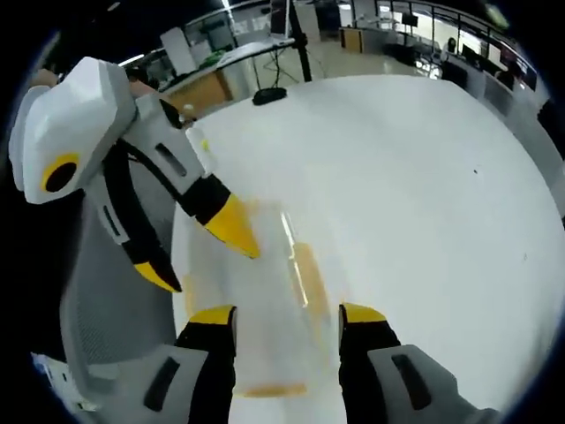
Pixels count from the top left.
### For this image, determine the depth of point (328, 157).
Looks like 296 millimeters.

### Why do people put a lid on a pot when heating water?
A lid traps heat and steam, so the water boils faster.

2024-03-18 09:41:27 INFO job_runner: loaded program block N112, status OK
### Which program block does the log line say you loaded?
Block N112.

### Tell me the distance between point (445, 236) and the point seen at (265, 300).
Estimated: 257 millimeters.

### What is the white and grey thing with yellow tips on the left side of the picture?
It is another robot gripper.

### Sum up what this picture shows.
Two robot grippers with yellow fingertips are at a white table in an office-like room.

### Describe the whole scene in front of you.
A large white table with rounded edges fills most of the view, with a clear, shiny object and some tan patches on its surface. Two grey and black gripper fingers with yellow tips reach in from the bottom, and another gripper with yellow tips is at the left. Behind the table is an office-like room with desks and glass partitions.

